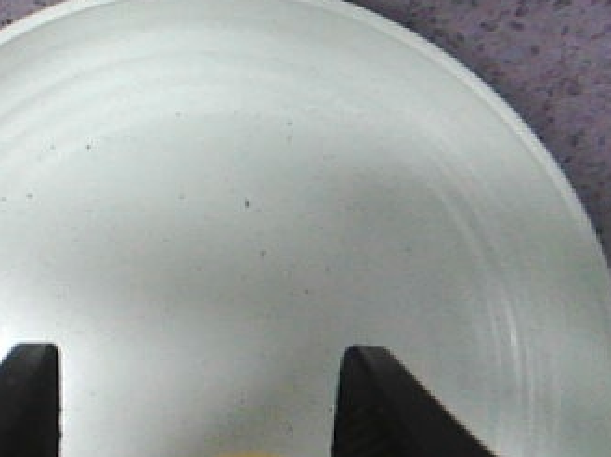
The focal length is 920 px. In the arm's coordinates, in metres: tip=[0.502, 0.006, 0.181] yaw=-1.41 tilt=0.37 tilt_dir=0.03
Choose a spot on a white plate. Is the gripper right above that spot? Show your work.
White plate: at (201, 184)
Where the gripper would land: (208, 411)
Offset right in the picture ≈ 0.006 m
Offset up in the picture ≈ 0.029 m
Picture right, in the arm's axes = (cos(yaw), sin(yaw)) = (cos(-1.41), sin(-1.41)) = (0.160, -0.987)
Picture up, in the arm's axes = (-sin(yaw), cos(yaw)) = (0.987, 0.160)
Move = offset right * picture right + offset up * picture up = 0.006 * (0.160, -0.987) + 0.029 * (0.987, 0.160) = (0.030, -0.001) m
Goal = tip + move = (0.502, 0.006) + (0.030, -0.001) = (0.532, 0.005) m
Length of the move = sqrt(0.030^2 + (-0.001)^2) = 0.030 m
Lined up (within 0.02 m)? 0.030 >= 0.02, so no
